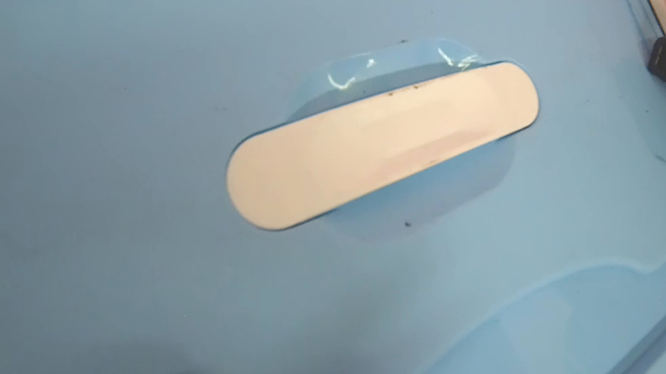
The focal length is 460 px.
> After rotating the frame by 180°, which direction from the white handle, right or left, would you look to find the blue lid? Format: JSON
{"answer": "right"}
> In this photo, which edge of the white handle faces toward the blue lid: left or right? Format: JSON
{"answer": "left"}
